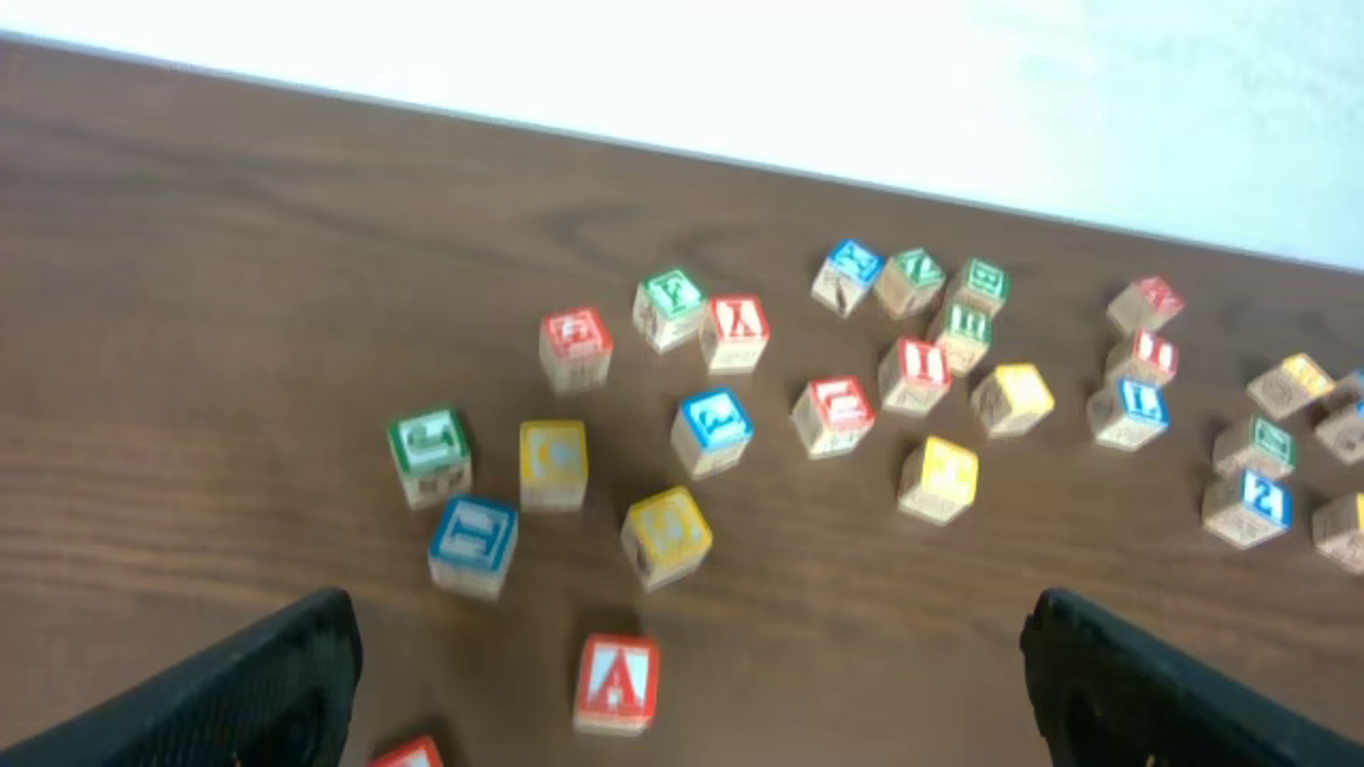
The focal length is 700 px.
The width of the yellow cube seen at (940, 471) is 0.039 m.
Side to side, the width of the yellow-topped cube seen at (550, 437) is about 0.030 m.
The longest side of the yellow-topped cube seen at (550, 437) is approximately 0.044 m.
